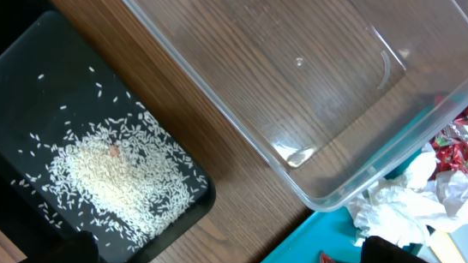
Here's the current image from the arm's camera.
- What lateral offset do the fingertips have to make up to be aligned with the black tray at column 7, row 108?
- left by 23.4 cm
- What's the approach distance from the fingertips to the black tray?
- 20.8 cm
